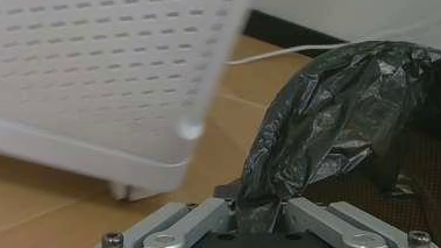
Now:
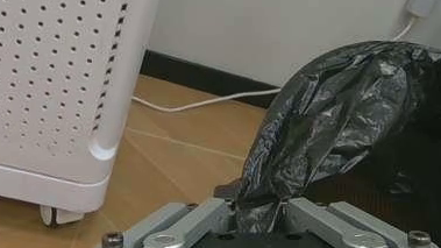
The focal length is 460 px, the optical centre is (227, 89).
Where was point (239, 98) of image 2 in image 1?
[304, 51]
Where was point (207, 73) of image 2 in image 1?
[270, 24]
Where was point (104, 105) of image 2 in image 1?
[195, 81]
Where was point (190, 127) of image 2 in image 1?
[254, 85]
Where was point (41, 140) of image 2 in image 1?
[120, 116]
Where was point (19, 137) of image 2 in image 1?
[96, 113]
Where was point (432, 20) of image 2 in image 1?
out of view
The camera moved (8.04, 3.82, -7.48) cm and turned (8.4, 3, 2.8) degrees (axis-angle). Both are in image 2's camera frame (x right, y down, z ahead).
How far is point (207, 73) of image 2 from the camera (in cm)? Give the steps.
Match in image 1: (270, 24)
Lens distortion: small
Without the rotation = (270, 24) rotated by (-8.4, -3, -2.8) degrees = (244, 91)
Parallax in x = 244 - 207 = 37 px
Pixels from centre = 244 - 227 = 17 px
Depth = (focal length · move right - pixels from centre · move ahead) / parallax = (460 · 8.04 - 17 · (-7.48)) / 37 = (3698.4 - (-127.16)) / 37 = 3825.56 / 37 = 103.4 cm
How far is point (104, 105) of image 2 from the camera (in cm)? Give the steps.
Match in image 1: (195, 81)
Lens distortion: small
Without the rotation = (195, 81) rotated by (-8.4, -3, -2.8) degrees = (172, 151)
Parallax in x = 172 - 104 = 68 px
Pixels from centre = 172 - 227 = -55 px
Depth = (focal length · move right - pixels from centre · move ahead) / parallax = (460 · 8.04 - (-55) · (-7.48)) / 68 = (3698.4 - 411.4) / 68 = 3287 / 68 = 48.3 cm
